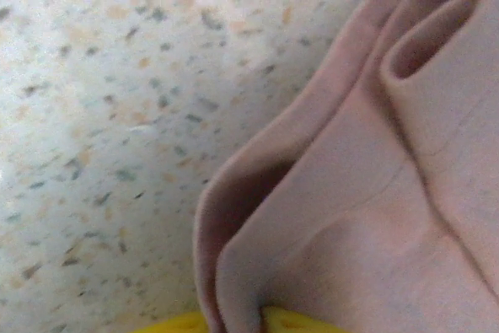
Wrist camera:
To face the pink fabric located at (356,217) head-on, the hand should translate 1.2 inches to the right and 1.2 inches up.
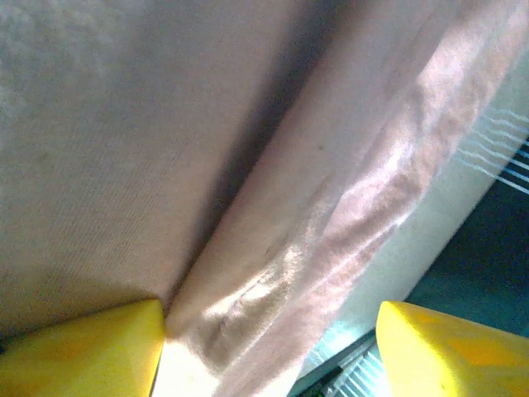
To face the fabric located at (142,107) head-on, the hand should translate 1.0 inches to the left and 2.4 inches up.
